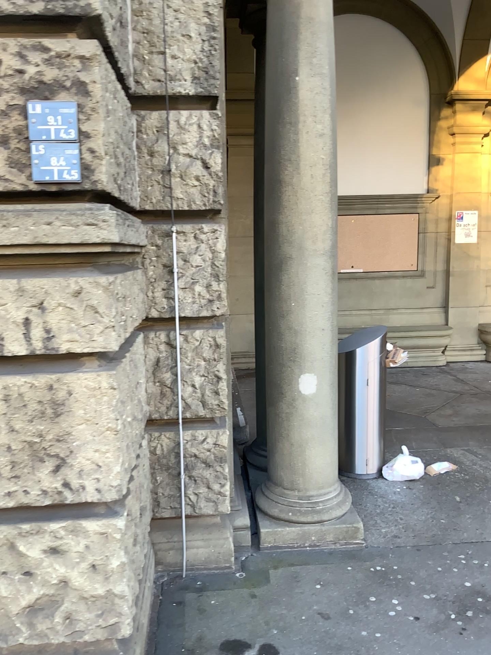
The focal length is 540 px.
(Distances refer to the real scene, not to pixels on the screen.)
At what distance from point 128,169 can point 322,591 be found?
213cm

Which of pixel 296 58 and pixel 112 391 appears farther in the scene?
pixel 296 58

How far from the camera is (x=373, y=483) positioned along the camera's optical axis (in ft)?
12.1

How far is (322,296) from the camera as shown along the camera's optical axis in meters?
2.92

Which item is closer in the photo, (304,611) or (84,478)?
(84,478)

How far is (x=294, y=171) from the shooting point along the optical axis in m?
2.82

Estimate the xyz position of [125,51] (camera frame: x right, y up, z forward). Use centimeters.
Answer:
(-48, 109, 220)

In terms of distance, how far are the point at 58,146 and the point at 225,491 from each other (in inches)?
72.3

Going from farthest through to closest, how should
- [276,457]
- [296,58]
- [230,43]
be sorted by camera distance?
[230,43] → [276,457] → [296,58]

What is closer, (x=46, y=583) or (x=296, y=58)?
(x=46, y=583)

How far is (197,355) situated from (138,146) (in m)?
1.00

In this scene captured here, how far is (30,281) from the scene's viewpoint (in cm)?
169

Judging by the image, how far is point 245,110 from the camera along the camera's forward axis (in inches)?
144

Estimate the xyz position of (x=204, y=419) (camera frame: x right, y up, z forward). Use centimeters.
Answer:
(-20, -49, 269)

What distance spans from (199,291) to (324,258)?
73cm

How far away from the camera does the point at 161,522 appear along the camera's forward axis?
278 centimetres

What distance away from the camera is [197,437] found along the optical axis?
8.85 feet

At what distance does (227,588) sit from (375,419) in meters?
1.68

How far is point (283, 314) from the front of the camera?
293cm

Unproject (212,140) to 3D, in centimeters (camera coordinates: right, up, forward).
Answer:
(-15, 83, 251)

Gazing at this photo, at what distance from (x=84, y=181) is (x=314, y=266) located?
59.2 inches

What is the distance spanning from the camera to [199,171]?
99.7 inches

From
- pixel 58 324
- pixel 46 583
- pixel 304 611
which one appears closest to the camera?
pixel 58 324
